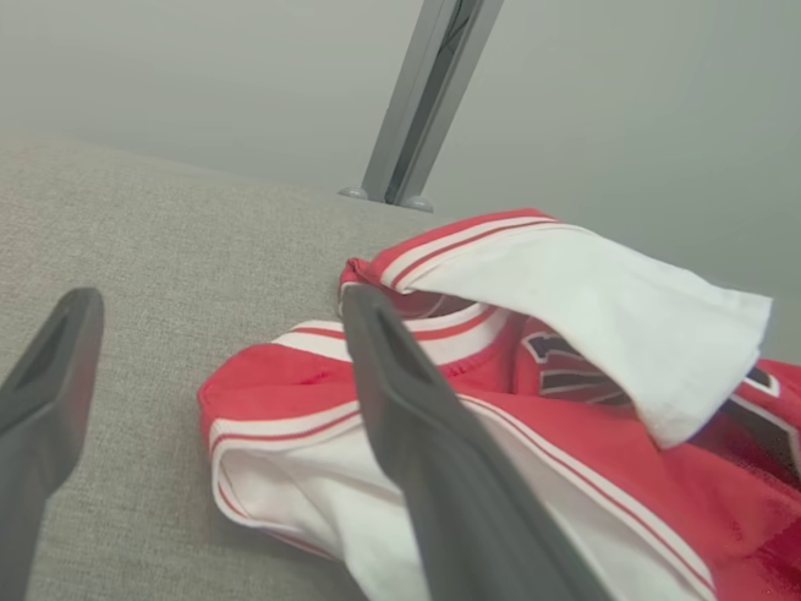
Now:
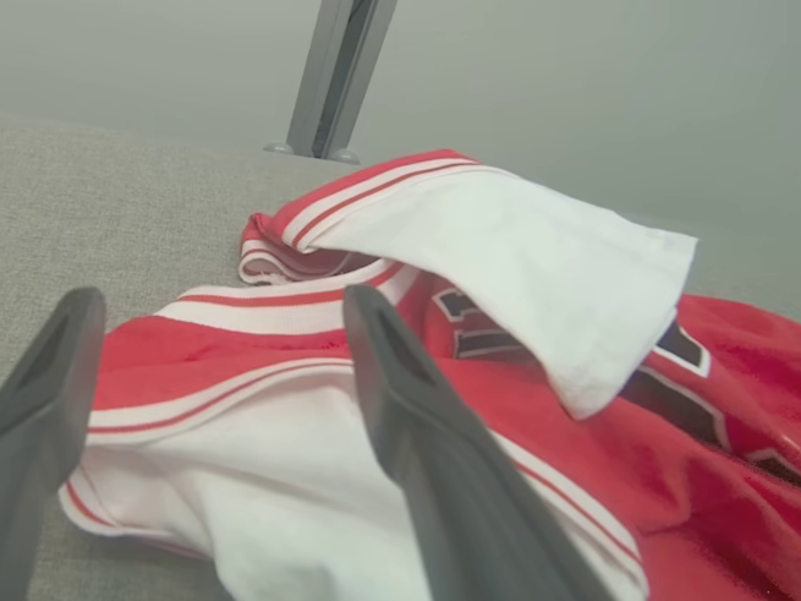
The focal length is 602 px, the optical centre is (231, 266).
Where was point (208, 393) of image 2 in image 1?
[329, 413]
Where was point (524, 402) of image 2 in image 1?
[609, 436]
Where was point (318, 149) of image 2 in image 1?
[391, 195]
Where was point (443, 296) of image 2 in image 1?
[531, 339]
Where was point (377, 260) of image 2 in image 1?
[472, 304]
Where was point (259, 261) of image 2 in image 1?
hidden
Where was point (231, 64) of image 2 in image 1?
[314, 110]
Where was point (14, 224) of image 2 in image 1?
[139, 253]
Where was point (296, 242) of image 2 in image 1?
[395, 284]
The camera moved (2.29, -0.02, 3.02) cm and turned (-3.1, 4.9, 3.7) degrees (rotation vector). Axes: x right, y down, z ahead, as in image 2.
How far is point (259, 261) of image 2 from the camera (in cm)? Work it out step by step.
Same point in image 1: hidden, so can't triangulate
Estimated depth ≈ 24.5 cm
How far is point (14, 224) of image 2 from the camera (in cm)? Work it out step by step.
Same point in image 1: (139, 253)
Lens distortion: small
Without the rotation = (139, 253) rotated by (3.1, -4.9, -3.7) degrees = (83, 228)
Disparity in x = 83 - 14 = 69 px
Pixels from centre = 83 - 231 = -148 px
Depth = (focal length · move right - pixels from centre · move ahead) / disparity = (602 · 2.29 - (-148) · 3.02) / 69 = (1378.58 - (-446.96)) / 69 = 1825.54 / 69 = 26.5 cm
